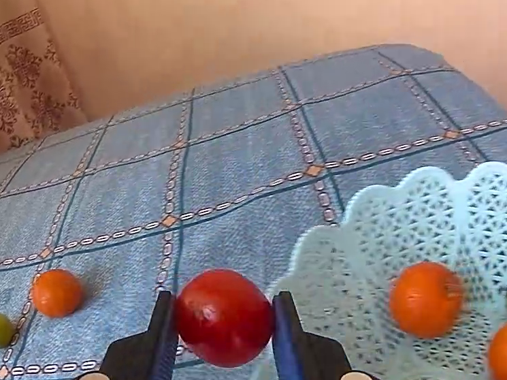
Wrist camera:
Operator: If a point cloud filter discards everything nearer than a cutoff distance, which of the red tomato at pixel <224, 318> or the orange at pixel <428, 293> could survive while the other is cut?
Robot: the orange
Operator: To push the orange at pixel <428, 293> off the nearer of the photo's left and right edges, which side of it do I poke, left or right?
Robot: left
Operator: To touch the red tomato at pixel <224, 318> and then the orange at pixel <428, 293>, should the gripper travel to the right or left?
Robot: right
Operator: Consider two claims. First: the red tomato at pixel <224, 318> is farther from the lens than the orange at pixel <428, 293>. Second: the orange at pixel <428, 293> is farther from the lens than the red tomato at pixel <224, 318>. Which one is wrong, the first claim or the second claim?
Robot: the first claim
